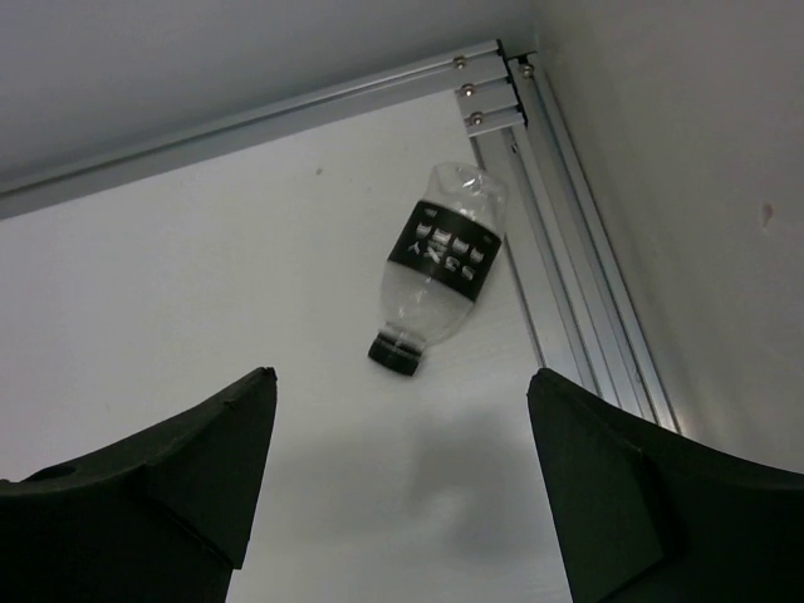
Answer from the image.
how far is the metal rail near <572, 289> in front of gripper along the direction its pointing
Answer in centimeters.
Approximately 14.9 centimeters.
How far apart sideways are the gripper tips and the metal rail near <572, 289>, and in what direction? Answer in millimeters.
115 millimeters right.
